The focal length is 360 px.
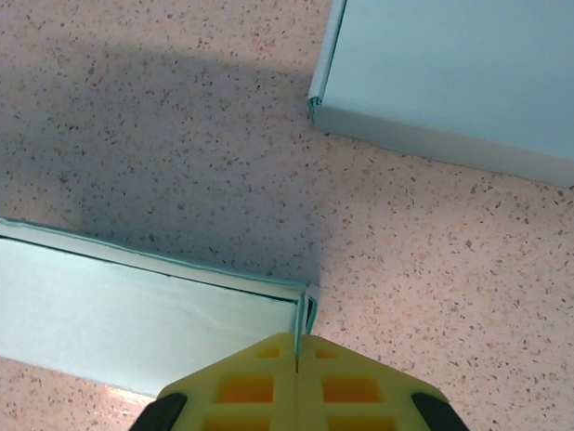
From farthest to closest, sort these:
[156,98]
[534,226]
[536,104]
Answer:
1. [156,98]
2. [534,226]
3. [536,104]

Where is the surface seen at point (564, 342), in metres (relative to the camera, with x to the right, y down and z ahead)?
(0.154, 0.071, 0.197)

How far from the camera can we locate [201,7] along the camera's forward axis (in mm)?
234

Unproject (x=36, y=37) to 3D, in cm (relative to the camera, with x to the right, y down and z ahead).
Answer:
(-16.8, -11.9, 24.5)

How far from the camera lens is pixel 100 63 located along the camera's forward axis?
0.239 m

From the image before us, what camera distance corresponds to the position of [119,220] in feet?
0.755

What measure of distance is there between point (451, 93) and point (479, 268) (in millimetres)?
100

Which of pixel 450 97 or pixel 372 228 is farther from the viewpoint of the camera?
pixel 372 228

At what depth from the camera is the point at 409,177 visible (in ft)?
0.698

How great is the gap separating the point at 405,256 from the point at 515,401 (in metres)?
0.100

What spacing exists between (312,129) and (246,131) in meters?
0.041

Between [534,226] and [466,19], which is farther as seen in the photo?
[534,226]

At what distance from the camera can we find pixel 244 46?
0.229m

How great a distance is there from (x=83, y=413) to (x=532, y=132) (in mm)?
296

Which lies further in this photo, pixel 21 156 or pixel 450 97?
pixel 21 156

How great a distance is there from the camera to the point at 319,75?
180mm

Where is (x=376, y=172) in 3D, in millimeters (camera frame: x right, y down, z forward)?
(53, -26, 215)

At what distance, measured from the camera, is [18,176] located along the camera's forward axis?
0.787 ft

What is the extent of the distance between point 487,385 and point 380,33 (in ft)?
0.649

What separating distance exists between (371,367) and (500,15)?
0.600 feet

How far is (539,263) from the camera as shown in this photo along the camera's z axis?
0.201 metres

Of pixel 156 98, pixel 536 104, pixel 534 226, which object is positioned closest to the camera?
pixel 536 104

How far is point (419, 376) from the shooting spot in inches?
8.04
